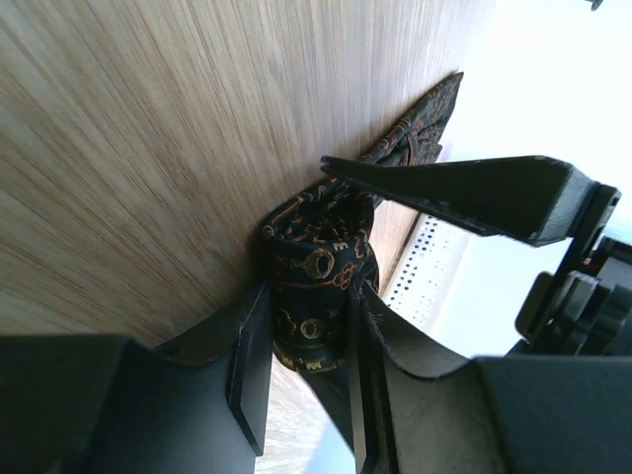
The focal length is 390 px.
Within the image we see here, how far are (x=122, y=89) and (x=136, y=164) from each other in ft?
0.047

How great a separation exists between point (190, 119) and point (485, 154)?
0.781m

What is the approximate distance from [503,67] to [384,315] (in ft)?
2.087

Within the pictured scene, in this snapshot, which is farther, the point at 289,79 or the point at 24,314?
the point at 289,79

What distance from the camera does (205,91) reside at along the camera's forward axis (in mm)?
83

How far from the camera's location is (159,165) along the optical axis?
79 millimetres

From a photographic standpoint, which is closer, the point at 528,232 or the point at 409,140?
the point at 528,232

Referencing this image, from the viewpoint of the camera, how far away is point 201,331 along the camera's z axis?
0.272 feet

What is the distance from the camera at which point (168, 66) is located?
72mm

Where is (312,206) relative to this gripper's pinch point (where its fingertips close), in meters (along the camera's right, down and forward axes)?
(0.001, -0.029, 0.000)

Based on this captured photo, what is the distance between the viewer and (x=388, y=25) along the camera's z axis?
0.551 feet

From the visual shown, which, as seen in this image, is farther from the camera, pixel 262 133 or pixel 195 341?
pixel 262 133

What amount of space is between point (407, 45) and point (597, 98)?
1.715ft

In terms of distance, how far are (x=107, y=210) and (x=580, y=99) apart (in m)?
0.700

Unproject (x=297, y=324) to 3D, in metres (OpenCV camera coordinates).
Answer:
(-0.006, 0.029, 0.126)

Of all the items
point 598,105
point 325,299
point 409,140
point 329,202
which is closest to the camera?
point 325,299

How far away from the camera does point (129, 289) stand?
0.281 feet

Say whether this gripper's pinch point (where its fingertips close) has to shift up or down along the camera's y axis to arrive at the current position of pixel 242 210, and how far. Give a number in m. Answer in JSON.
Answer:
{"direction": "up", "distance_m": 0.026}

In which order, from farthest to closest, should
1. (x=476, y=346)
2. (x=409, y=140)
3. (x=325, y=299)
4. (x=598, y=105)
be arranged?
(x=476, y=346)
(x=598, y=105)
(x=409, y=140)
(x=325, y=299)

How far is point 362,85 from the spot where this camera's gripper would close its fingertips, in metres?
0.089

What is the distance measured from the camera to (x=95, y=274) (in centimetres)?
7.5

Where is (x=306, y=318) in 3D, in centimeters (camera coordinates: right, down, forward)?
(-0.4, 2.7, 12.6)

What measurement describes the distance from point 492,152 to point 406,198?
71.8 centimetres

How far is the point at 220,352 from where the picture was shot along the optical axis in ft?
0.238

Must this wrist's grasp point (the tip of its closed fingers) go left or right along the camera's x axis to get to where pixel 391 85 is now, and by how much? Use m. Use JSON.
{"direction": "right", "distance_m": 0.043}

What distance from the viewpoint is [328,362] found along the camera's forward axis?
13.4 centimetres

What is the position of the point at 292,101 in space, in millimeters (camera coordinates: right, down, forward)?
(-8, -42, 119)
